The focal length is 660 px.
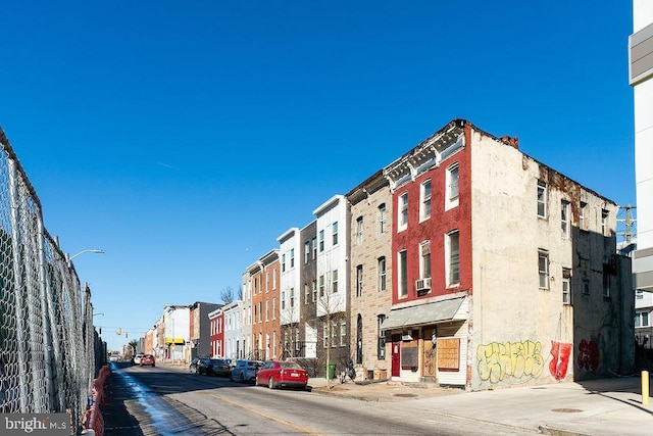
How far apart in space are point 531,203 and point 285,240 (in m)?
25.4

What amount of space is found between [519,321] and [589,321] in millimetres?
6091

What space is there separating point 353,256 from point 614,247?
560 inches

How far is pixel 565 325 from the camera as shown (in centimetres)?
3080

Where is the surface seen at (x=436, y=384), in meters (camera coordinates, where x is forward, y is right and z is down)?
(27.86, 4.61, 6.98)

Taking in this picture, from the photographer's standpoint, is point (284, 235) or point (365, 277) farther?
point (284, 235)

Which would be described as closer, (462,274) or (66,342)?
(66,342)

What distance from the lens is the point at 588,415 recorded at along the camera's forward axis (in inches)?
695

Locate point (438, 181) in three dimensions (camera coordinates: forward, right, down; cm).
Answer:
(2983, 502, -165)

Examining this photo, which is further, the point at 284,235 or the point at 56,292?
the point at 284,235

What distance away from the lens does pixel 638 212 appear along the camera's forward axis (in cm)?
1955

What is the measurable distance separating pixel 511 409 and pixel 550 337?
11.1 m

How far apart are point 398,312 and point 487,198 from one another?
7506mm

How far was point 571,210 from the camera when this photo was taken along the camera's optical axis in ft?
107

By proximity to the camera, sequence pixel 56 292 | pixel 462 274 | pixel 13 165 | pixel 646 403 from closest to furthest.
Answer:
1. pixel 13 165
2. pixel 56 292
3. pixel 646 403
4. pixel 462 274

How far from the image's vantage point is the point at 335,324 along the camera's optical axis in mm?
40125

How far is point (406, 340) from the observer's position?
31.0 metres

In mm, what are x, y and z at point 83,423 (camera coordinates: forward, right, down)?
(9430, -3458, 2914)

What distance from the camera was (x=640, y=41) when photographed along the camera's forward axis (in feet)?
65.0

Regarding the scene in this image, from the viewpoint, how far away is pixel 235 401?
70.0 feet

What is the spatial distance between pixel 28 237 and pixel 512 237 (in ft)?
85.9

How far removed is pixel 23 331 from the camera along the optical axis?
4488 millimetres

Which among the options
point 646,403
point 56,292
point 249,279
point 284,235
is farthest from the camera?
point 249,279
